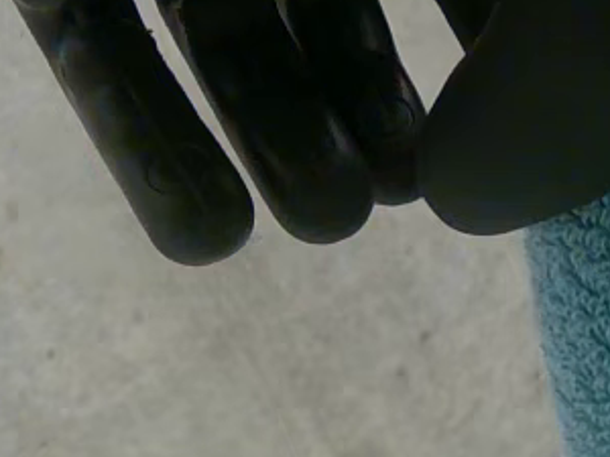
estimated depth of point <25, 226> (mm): 654
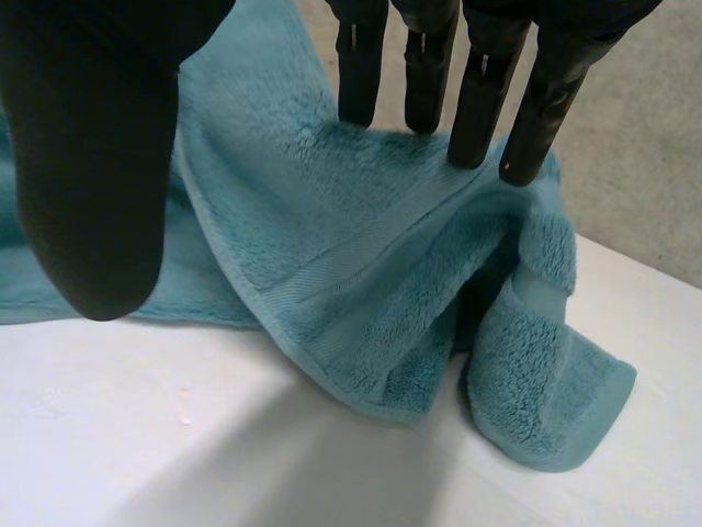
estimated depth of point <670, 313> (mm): 524
